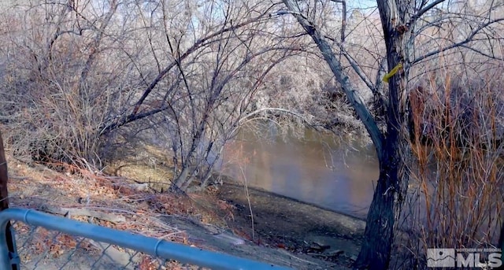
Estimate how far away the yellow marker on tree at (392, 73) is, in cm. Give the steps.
Opposite edges: (383, 81), (401, 62)
Actual span: about 34.0 cm
Span in the image = sqrt((401 - 383)^2 + (81 - 62)^2) = 26 px
Focal length: about 430 px
Distance = focal length * actual span / span in the image = 430 * 34.0 / 26 = 562.3 cm
